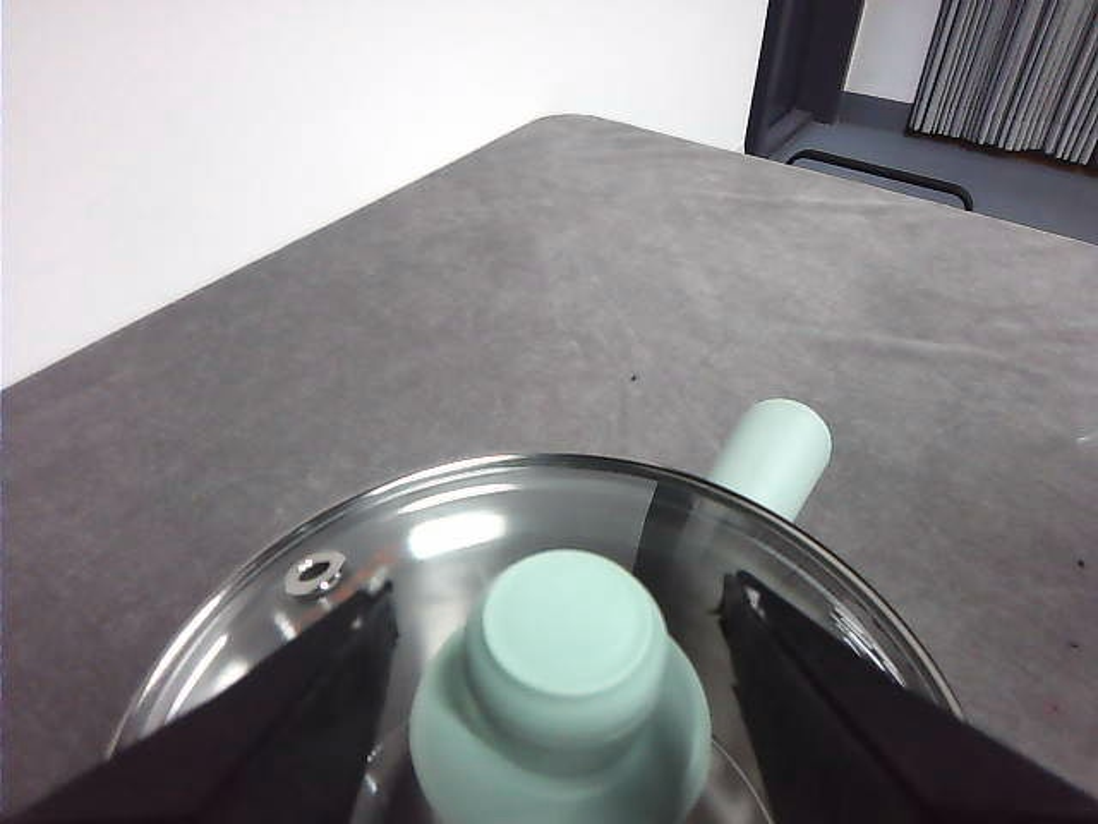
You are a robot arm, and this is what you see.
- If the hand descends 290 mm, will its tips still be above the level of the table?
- No.
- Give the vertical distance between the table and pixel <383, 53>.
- Roughly 106 mm.
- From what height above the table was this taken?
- Roughly 285 mm.
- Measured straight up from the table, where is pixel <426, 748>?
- Roughly 161 mm.
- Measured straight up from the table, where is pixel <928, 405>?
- Roughly 0 mm.
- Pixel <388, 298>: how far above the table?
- Roughly 0 mm.
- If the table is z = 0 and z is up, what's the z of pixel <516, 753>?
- Roughly 170 mm.
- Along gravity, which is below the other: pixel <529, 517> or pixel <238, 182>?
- Pixel <238, 182>.
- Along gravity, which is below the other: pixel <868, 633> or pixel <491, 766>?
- Pixel <868, 633>.
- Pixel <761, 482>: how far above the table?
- Roughly 120 mm.
